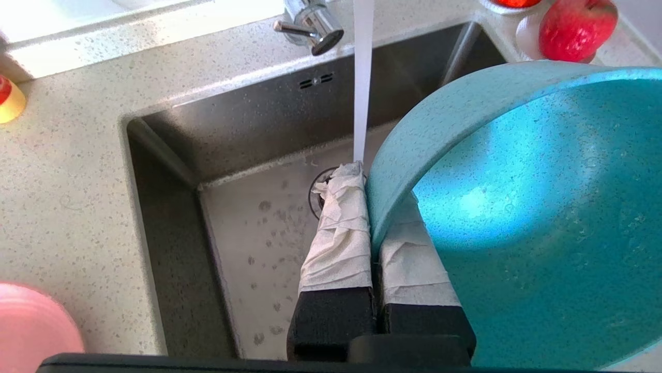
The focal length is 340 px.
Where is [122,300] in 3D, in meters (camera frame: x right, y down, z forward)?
(-0.200, 0.105, 0.319)

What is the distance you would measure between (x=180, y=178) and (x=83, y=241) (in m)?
0.203

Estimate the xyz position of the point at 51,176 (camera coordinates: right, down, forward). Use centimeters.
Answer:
(-31.2, -1.6, 37.1)

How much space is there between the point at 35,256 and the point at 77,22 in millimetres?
288

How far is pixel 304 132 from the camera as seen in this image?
0.578 meters

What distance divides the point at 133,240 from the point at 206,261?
0.184 meters

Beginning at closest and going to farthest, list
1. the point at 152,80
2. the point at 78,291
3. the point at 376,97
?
the point at 78,291 → the point at 152,80 → the point at 376,97

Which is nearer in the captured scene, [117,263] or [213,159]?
[117,263]

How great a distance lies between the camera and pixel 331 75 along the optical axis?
47.9cm

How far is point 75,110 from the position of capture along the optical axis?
16.03 inches

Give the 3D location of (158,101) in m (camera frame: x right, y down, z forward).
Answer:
(-0.215, -0.110, 0.415)

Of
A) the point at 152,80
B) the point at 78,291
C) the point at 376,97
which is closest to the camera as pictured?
the point at 78,291

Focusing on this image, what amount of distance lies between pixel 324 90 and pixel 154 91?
229mm

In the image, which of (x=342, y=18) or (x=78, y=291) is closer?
(x=78, y=291)

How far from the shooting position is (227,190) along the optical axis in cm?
60.2

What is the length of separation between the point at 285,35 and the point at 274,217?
0.292 m

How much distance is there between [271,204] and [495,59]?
41.8cm

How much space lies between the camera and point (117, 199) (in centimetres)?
36.0

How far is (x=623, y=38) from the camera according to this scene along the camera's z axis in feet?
1.434

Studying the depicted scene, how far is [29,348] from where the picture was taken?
0.302m

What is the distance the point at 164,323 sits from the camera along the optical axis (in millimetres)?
329

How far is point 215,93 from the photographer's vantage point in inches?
17.01

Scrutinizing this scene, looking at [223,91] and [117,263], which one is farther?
[223,91]
